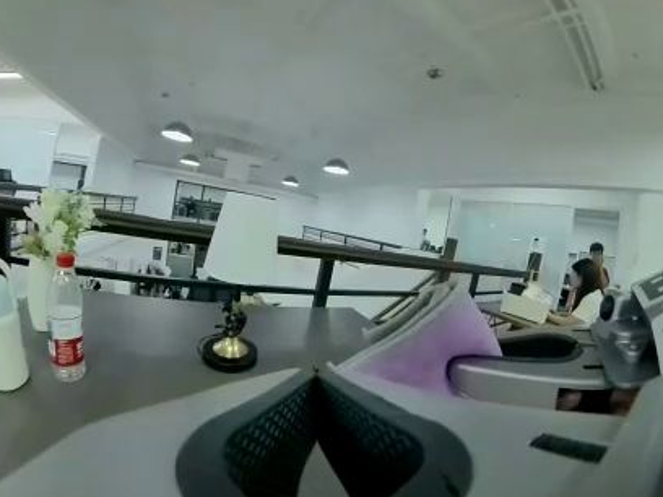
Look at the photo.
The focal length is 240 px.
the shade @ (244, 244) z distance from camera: 18 inches
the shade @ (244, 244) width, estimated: 5 inches
